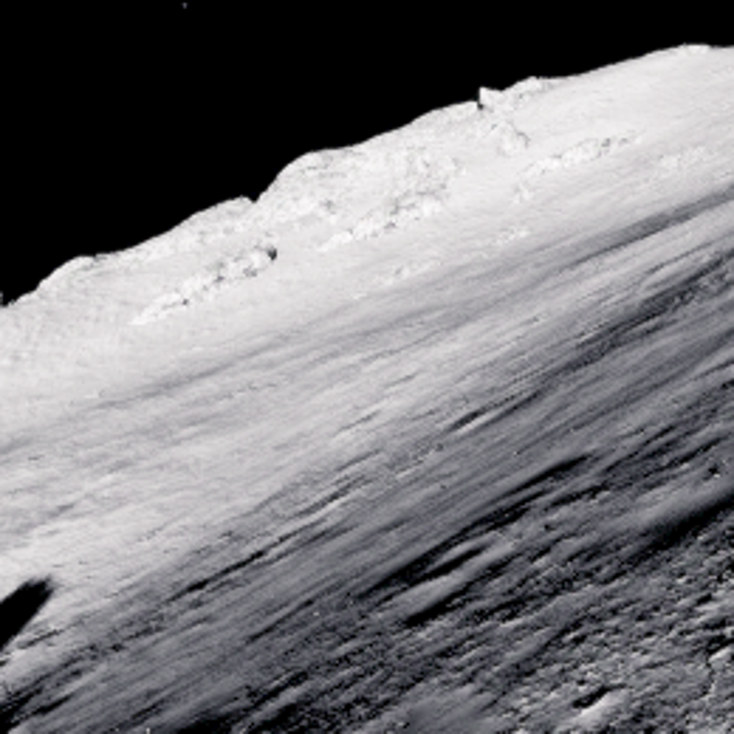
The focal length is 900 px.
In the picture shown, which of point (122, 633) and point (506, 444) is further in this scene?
point (122, 633)

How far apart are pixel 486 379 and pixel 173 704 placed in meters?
15.5

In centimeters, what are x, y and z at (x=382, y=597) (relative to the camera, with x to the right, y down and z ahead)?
(19, 192, 860)

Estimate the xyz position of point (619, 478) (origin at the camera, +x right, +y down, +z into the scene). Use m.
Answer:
(2.16, 0.90, 7.81)

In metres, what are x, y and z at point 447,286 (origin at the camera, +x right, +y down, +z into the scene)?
(5.18, -5.20, 56.86)

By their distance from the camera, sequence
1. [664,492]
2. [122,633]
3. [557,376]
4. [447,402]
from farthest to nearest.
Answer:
[447,402] > [122,633] > [557,376] > [664,492]

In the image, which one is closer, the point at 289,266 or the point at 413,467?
the point at 413,467

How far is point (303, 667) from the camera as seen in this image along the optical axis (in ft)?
25.6

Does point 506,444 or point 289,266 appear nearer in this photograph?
point 506,444

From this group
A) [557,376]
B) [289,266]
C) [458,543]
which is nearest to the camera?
[458,543]

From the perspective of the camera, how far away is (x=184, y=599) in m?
20.0

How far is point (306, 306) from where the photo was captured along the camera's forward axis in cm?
6821

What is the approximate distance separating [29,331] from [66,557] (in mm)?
48038

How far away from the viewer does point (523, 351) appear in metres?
24.8

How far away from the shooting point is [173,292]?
76.2m

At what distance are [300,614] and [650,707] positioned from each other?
705 cm

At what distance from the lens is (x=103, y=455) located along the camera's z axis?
45652mm

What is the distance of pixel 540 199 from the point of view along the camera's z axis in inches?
2730

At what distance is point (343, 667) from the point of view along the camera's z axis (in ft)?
23.4

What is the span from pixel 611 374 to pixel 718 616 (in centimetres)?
1053

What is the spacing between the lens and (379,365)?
127ft

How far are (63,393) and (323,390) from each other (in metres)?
33.1

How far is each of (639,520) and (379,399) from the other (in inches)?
1019
